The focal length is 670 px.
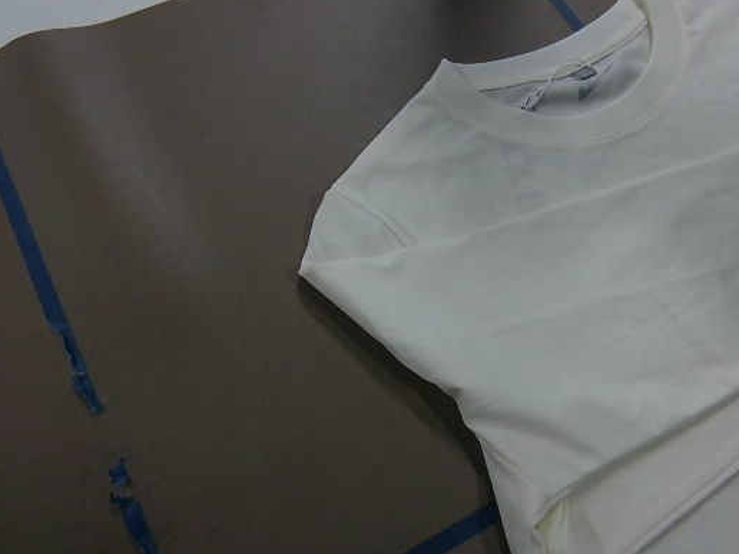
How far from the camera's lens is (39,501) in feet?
1.113

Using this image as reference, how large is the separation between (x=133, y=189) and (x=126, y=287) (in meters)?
0.065

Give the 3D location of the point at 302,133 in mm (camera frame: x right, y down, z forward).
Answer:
(-43, -93, 435)

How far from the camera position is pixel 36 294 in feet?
1.262

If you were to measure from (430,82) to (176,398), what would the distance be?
0.862 ft

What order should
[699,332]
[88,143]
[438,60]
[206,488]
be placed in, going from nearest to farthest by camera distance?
[206,488], [699,332], [88,143], [438,60]

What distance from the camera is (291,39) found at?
46.7 centimetres

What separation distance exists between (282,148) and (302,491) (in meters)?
0.213

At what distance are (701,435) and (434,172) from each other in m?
0.218

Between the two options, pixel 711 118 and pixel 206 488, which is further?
pixel 711 118

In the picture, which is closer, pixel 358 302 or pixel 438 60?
pixel 358 302

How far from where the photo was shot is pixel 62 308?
1.252 feet

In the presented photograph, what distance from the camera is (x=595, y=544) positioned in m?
0.335

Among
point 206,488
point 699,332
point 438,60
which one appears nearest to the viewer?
point 206,488

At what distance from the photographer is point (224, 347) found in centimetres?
37.5

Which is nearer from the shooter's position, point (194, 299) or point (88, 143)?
point (194, 299)

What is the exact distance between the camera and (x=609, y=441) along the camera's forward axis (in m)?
0.354

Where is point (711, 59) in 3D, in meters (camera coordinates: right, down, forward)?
(0.245, -0.156, 0.473)

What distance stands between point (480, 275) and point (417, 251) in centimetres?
4.1

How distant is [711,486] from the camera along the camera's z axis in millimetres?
350

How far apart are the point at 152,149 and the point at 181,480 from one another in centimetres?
20.7

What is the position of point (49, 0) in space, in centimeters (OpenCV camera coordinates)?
(-29.0, -25.1, 61.2)

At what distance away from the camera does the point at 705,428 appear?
36.1 centimetres
